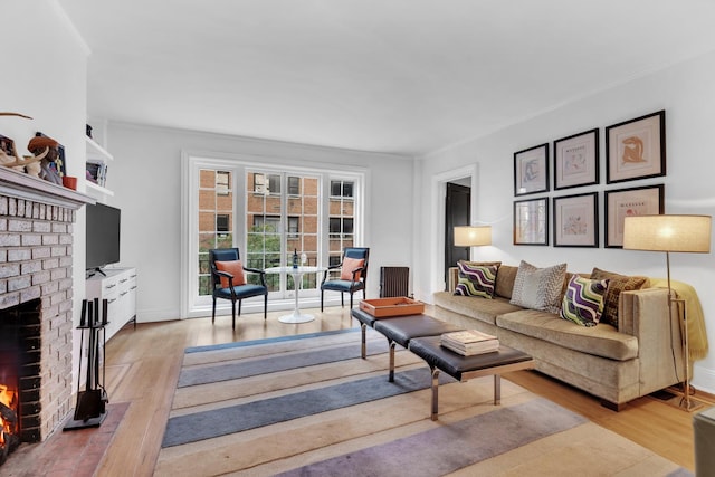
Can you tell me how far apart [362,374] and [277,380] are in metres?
0.66

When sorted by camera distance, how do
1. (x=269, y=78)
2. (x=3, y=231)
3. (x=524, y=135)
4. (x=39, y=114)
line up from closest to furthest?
(x=3, y=231)
(x=39, y=114)
(x=269, y=78)
(x=524, y=135)

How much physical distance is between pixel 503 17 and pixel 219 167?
3944 mm

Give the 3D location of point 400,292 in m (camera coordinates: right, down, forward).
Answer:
(0.71, 0.89, 5.73)

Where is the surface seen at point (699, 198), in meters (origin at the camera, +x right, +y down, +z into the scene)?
(2.55, -0.30, 2.57)

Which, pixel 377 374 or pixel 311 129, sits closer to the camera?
pixel 377 374

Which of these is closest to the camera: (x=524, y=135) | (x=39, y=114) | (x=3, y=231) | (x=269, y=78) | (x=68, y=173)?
(x=3, y=231)

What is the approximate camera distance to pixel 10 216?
1567 mm

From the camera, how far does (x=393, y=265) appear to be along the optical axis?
5859 millimetres

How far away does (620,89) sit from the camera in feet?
10.1

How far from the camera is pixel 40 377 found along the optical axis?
5.98ft

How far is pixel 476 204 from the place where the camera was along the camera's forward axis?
15.5 ft

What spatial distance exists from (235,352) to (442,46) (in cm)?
315

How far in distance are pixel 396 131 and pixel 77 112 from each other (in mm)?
3281

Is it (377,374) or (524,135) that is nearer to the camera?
(377,374)

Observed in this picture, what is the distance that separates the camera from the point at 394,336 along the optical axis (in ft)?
8.20

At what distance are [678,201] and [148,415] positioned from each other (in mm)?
4095

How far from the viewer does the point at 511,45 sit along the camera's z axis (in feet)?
8.17

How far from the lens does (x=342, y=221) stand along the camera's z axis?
5.62 m

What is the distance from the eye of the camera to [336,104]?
3602 millimetres

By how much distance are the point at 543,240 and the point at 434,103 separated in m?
1.89

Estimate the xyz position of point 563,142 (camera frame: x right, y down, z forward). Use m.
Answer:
(2.12, -0.99, 3.54)

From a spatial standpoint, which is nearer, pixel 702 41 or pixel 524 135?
pixel 702 41
